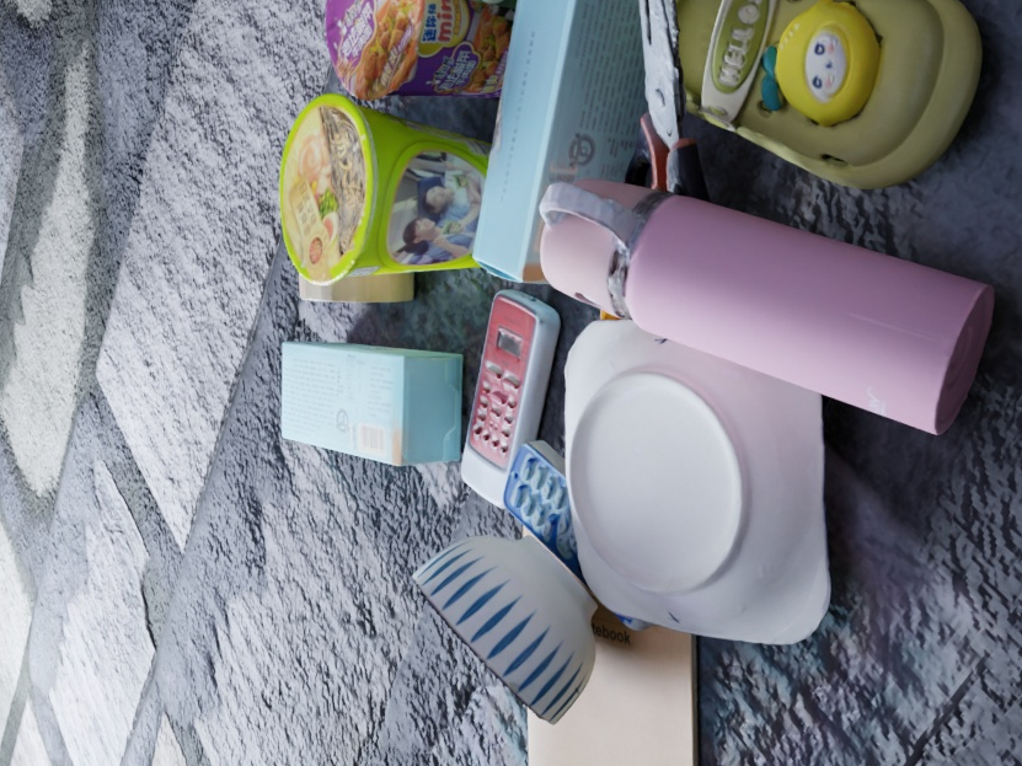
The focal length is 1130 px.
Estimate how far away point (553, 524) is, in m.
0.634
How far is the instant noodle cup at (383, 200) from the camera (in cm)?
69.7
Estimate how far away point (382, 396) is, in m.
0.786
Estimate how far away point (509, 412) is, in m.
0.706
